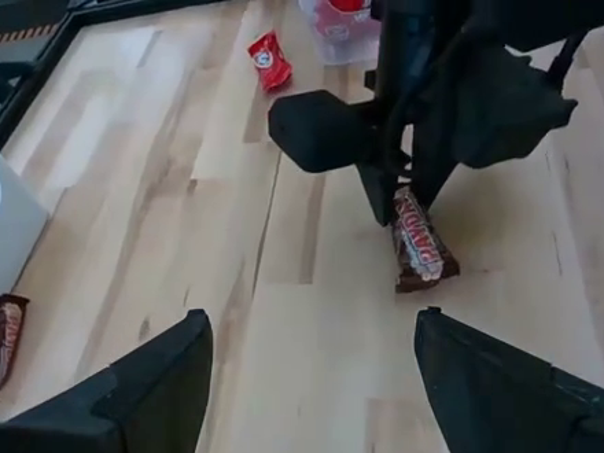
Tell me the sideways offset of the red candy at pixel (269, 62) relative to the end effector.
left: 1.8cm
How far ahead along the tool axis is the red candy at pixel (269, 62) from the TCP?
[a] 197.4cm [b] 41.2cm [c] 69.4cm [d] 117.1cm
b
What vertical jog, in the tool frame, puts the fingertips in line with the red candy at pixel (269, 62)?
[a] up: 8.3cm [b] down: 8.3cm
a
